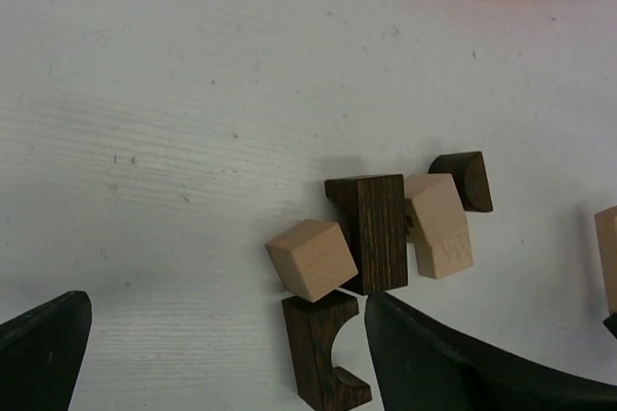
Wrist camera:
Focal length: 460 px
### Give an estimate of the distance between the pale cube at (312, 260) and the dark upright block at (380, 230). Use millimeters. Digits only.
41

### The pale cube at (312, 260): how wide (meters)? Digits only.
0.04

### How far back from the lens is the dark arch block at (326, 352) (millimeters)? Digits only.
231

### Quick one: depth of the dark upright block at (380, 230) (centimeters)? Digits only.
23

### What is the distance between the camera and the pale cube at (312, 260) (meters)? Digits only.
0.22

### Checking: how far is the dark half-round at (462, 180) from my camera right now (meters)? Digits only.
0.25

